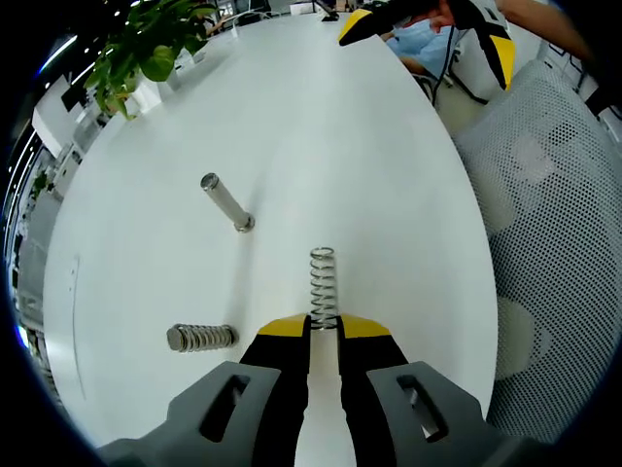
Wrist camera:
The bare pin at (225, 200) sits 0.119 m from the camera.
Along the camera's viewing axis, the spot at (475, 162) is 0.163 m out.
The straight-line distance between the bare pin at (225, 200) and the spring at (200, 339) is 0.083 m.
